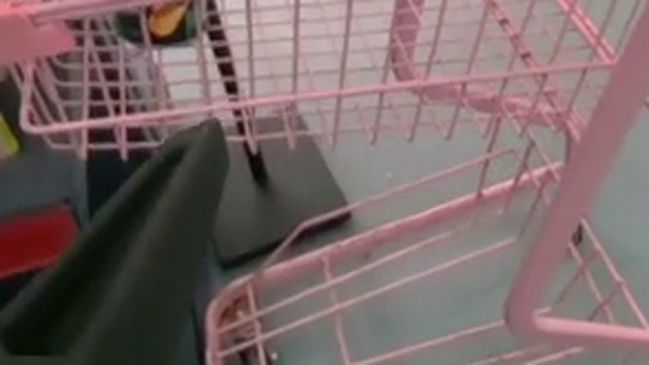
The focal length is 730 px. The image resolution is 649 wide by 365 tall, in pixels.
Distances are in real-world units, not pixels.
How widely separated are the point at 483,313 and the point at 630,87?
0.658 meters

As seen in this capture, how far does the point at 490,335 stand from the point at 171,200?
96.3 cm

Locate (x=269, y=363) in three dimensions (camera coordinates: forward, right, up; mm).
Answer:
(991, -67, -239)

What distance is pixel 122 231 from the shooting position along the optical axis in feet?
0.325

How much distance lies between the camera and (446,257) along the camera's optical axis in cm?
110.0

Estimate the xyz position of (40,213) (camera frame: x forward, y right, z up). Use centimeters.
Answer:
(59.6, -20.9, -2.3)

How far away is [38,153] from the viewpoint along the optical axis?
630 mm

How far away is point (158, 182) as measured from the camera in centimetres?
11.0

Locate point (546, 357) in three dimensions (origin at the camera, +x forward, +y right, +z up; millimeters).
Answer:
(935, 293, -232)

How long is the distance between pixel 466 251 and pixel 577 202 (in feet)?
1.987

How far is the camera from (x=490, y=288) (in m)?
1.066

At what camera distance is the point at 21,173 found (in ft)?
2.034

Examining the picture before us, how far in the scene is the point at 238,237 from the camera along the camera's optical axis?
3.810 ft

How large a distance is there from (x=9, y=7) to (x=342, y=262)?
0.769 metres

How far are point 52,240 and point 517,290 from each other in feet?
1.191

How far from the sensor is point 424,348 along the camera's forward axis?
3.297 ft

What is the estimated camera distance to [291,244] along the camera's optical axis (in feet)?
3.798
